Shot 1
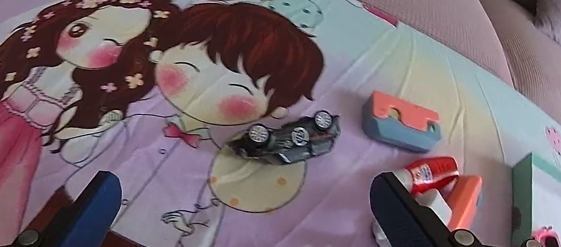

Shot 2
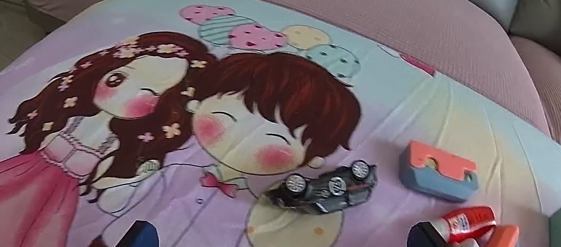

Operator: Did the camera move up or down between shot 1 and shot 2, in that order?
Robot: Up
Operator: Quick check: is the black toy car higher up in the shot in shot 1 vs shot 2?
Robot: Yes
